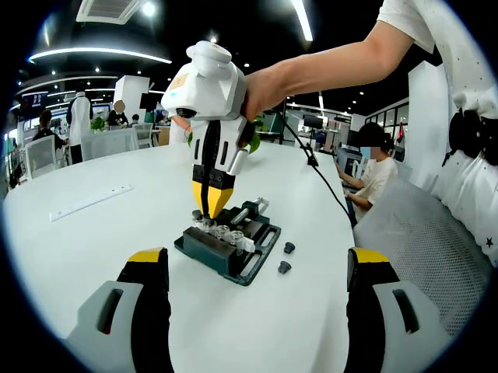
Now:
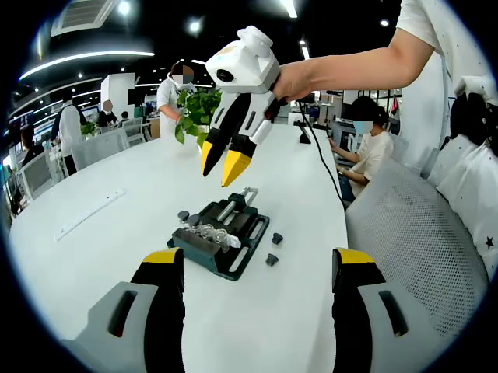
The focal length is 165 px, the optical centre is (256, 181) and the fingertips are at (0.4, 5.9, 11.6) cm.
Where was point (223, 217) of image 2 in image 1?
[237, 222]
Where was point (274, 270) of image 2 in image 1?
[287, 277]
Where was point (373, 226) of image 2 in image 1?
[380, 241]
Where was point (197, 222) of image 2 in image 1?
[211, 222]
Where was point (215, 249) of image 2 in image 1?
[229, 251]
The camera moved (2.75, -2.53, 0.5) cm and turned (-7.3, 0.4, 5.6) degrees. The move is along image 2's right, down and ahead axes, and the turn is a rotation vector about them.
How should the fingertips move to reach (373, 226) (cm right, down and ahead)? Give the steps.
Same point in image 1: (380, 241)
Lens distortion: too large to triangulate
Depth by eye ≈ 24.4 cm
Right of the camera ≈ 22.1 cm
Down from the camera ≈ 8.4 cm
Offset = (right, down, depth) - fingertips = (22.1, 8.4, 24.4) - (0.4, 5.9, 11.6) = (21.7, 2.5, 12.8) cm
If I closed now, would that point be between the fingertips? no
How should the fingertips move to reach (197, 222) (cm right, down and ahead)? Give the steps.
Same point in image 1: (211, 222)
Lens distortion: too large to triangulate
Depth by eye ≈ 22.1 cm
Right of the camera ≈ -8.4 cm
Down from the camera ≈ 5.9 cm
Offset = (right, down, depth) - fingertips = (-8.4, 5.9, 22.1) - (0.4, 5.9, 11.6) = (-8.8, 0.0, 10.5) cm
If I closed now, would that point be between the fingertips? no
